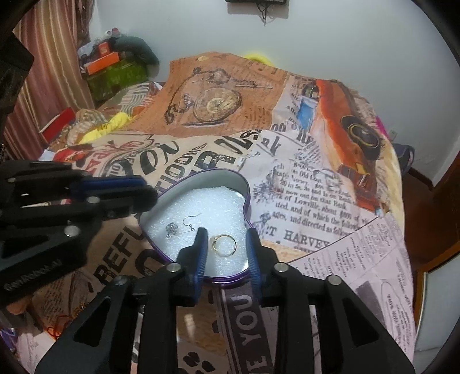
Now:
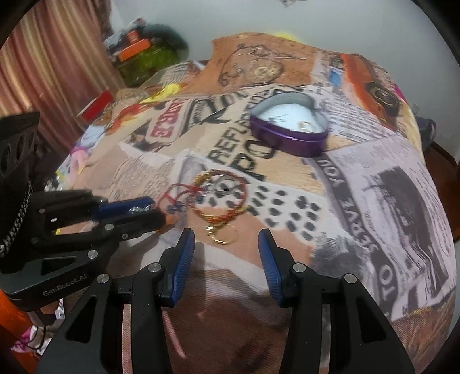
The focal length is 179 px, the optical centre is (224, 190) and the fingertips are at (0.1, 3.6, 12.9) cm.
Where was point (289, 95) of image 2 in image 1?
[213, 175]
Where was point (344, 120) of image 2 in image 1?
[300, 209]
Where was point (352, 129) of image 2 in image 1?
[309, 224]
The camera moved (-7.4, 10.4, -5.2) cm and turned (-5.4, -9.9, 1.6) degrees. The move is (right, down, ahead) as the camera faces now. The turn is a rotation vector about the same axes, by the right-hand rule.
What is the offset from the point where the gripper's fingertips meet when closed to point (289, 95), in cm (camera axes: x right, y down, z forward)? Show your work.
In image 1: (213, 175)
Lens distortion: too large to triangulate
Depth by eye ≈ 21.6 cm
Right of the camera ≈ 9.3 cm
Down from the camera ≈ -13.4 cm
Offset = (right, down, depth) - fingertips = (9.3, -13.4, 21.6) - (0.1, 3.6, 12.9) = (9.2, -17.0, 8.7) cm
If I closed now, would that point be between the fingertips? no
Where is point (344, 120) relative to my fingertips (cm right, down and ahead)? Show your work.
In image 1: (300, 209)
Lens distortion: too large to triangulate
Depth by eye ≈ 20.6 cm
Right of the camera ≈ 18.0 cm
Down from the camera ≈ -10.4 cm
Offset = (right, down, depth) - fingertips = (18.0, -10.4, 20.6) - (0.1, 3.6, 12.9) = (17.9, -14.0, 7.7) cm
If I closed now, would that point be between the fingertips? no
